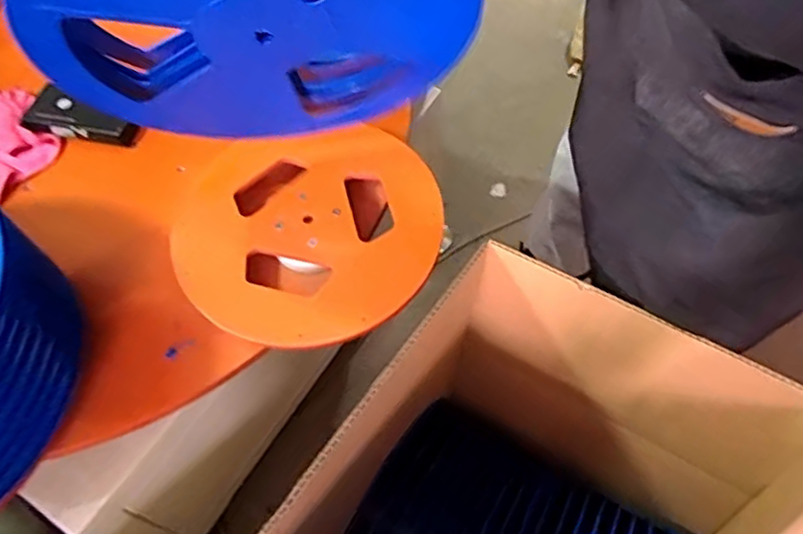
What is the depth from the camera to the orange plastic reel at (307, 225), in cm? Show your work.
Edges: (169, 236), (443, 236)
Real span across the view ≈ 28.4 cm
Span in pixels = 443 - 169 = 274 px
Focal length ≈ 650 px
Depth = focal length × real span / span in pixels = 650 × 28.4 / 274 = 67.4 cm
